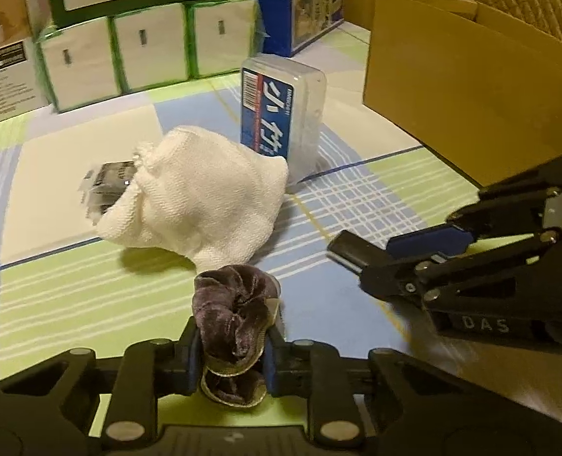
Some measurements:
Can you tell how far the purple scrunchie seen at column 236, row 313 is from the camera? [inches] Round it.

6

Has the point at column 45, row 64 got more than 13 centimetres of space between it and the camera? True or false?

true

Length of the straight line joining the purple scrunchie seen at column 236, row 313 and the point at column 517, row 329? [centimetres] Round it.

11

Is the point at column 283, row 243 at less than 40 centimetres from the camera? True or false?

true

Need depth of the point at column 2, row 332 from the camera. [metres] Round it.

0.16

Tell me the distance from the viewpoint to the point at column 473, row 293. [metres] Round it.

0.12

